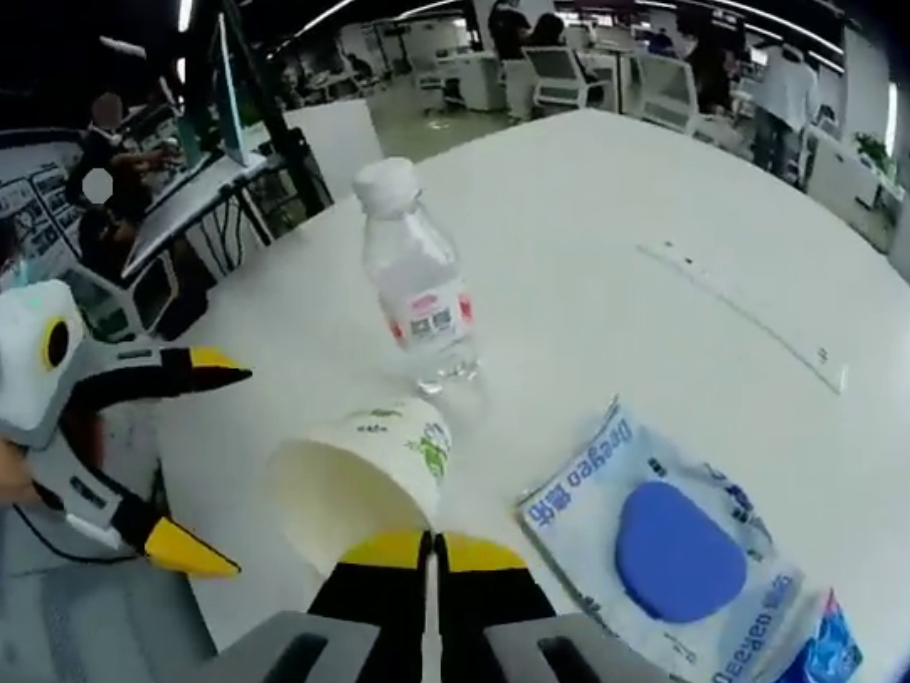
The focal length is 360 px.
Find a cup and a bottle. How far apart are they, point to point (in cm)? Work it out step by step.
Cup: at (355, 478), depth ≈ 11.9 cm
Bottle: at (407, 258), depth ≈ 18.0 cm
Offset across the image ≈ 9.9 cm
Depth offset = 18.0 − 11.9 = 6.1 cm
Distance = √(offset across the image² + depth offset²) = √(9.9² + 6.1²) = 11.6 cm
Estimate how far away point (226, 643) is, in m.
0.19
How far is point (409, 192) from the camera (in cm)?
16.0
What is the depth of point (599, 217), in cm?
38.1
